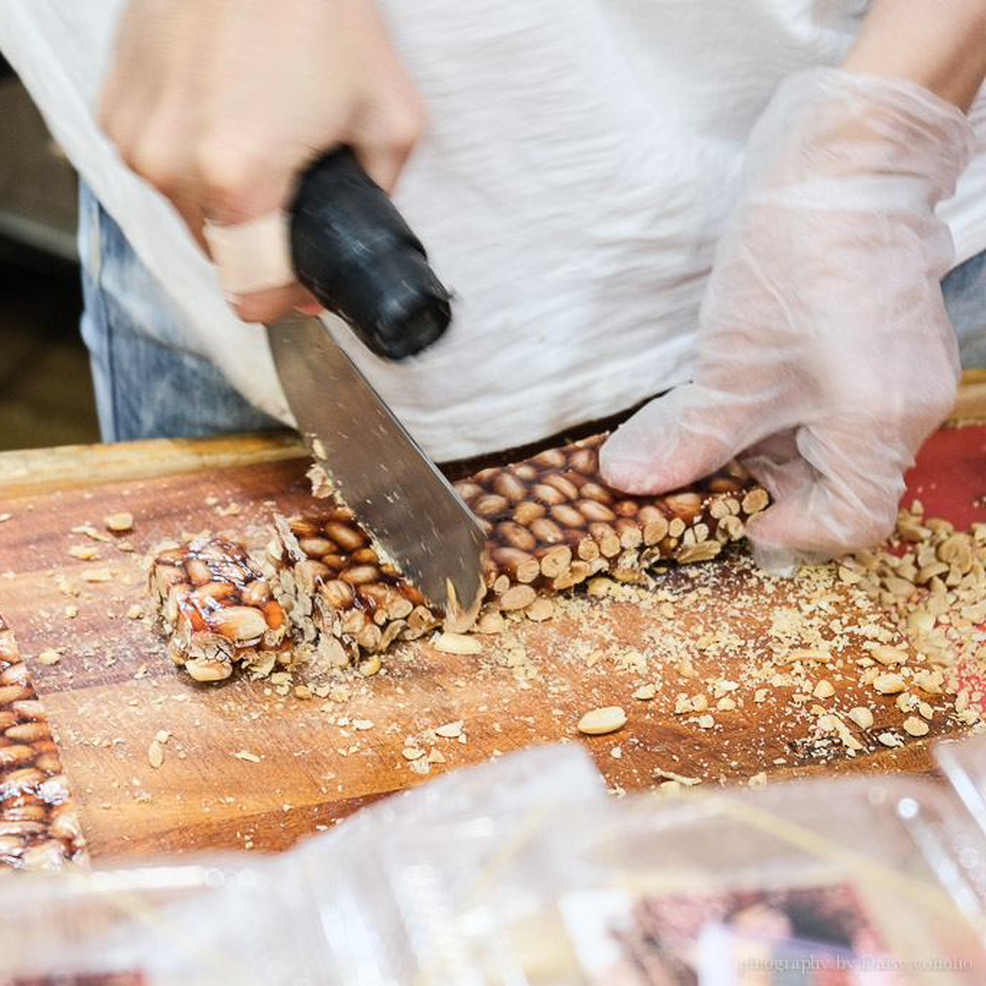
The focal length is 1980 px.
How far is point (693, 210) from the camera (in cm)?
81.8
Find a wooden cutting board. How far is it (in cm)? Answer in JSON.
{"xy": [357, 719], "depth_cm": 74.1}
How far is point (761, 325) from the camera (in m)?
0.79
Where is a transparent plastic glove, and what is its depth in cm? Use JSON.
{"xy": [819, 318], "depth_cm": 76.7}
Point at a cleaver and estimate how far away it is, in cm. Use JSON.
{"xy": [348, 406], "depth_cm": 77.0}
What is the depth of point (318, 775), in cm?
71.7
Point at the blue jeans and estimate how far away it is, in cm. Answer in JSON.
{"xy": [145, 348], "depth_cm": 90.2}
